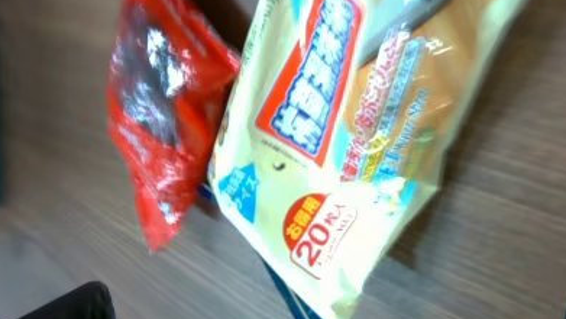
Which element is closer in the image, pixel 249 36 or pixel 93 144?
pixel 249 36

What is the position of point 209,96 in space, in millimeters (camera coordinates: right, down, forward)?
(-39, -34, 256)

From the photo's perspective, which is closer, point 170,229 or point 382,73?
point 382,73

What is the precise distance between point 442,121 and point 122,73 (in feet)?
0.665

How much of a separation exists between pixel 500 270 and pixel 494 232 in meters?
0.017

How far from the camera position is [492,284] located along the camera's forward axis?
205 millimetres

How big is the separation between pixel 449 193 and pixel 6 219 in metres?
0.542

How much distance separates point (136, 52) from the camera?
0.278m

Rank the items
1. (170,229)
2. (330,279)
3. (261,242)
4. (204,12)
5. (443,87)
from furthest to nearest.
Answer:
(170,229) → (204,12) → (261,242) → (330,279) → (443,87)

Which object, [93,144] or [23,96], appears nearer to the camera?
[93,144]

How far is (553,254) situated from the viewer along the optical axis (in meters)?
0.184

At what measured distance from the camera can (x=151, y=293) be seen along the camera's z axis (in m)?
0.402

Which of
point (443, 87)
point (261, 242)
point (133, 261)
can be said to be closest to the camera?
point (443, 87)

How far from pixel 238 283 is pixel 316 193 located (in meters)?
0.126

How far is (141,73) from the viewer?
0.279 meters

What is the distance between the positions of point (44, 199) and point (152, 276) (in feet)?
0.588

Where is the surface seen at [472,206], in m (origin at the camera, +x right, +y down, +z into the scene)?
(0.085, 0.021, 0.203)

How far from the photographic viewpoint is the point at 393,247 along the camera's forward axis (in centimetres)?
23.6

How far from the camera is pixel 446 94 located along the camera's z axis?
0.172 meters

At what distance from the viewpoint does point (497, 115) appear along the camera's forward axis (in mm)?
187

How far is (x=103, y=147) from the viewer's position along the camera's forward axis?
15.92 inches

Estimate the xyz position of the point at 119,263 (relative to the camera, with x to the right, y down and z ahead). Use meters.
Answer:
(-0.138, 0.088, 0.426)

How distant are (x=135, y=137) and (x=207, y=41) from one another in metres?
0.094
